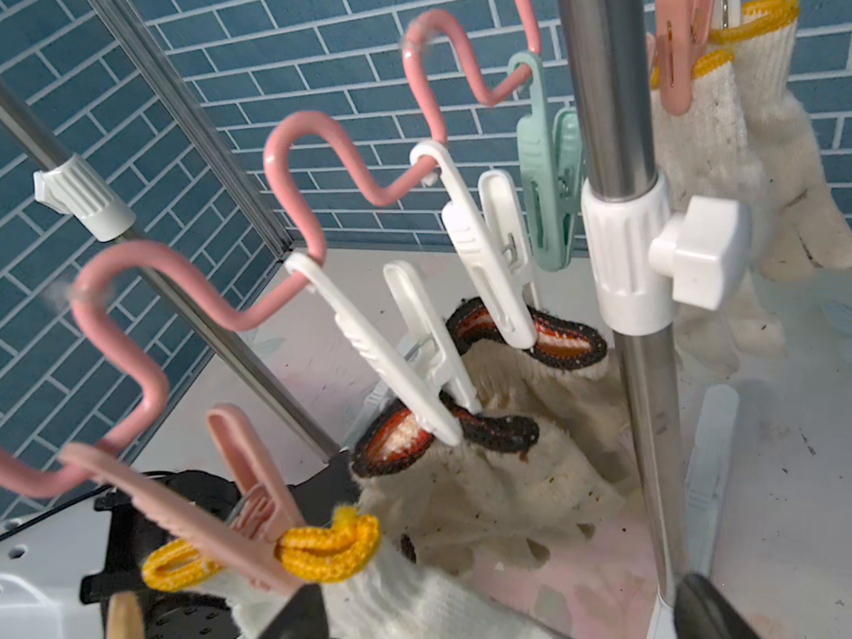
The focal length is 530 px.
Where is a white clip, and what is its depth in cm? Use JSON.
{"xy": [498, 272], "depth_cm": 19.5}
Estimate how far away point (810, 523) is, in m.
0.457
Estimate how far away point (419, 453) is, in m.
0.212
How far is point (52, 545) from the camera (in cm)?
23.1
